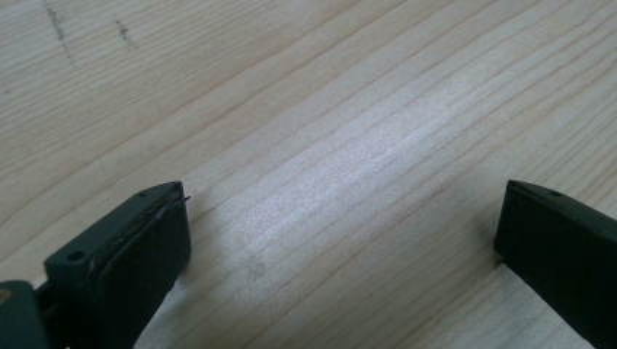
What's the as-the-crow-flies distance from the point at x=272, y=99 to the point at x=432, y=271 (m)?
Answer: 0.077 m
Now find how far the point at x=105, y=335 is from the point at x=194, y=135. (Unit: m)
Answer: 0.066 m
From where this photo was taken, how far away is the point at x=191, y=128 (m)?
Answer: 0.109 m
